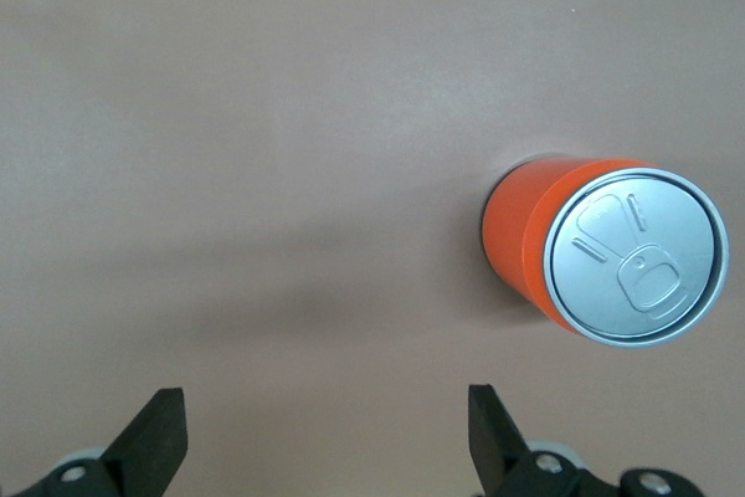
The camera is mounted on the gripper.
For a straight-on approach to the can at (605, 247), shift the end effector 23.4 centimetres to the right and 0.2 centimetres up.
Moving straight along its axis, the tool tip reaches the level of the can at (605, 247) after 26.5 centimetres.
